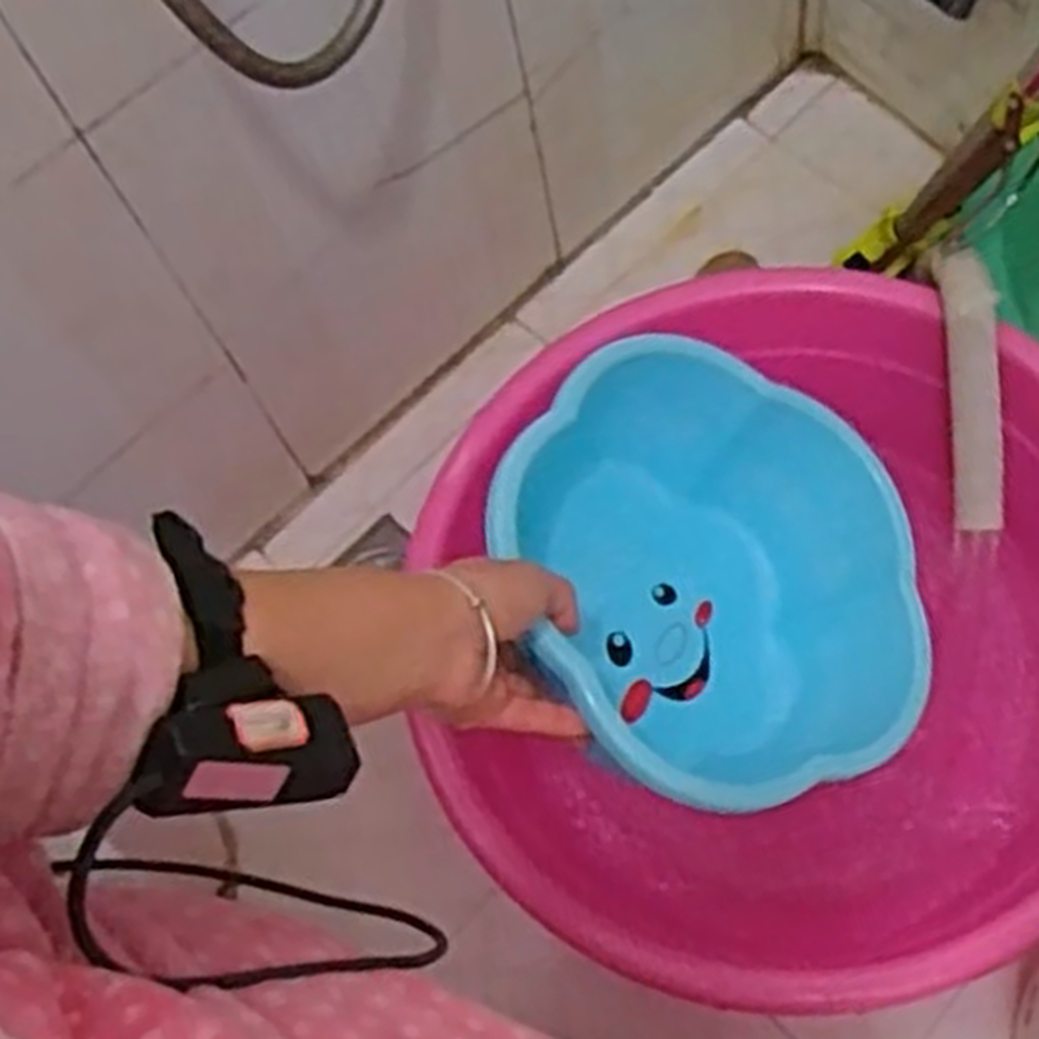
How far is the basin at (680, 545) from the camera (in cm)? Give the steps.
Edges: (704, 343), (704, 814)
True size ≈ 27.0 cm
Size in the image = 814 − 343 = 471 px
Focal length ≈ 1320 px
Distance from the camera = focal length × true size / size in the image = 1320 × 27.0 / 471 = 75.7 cm
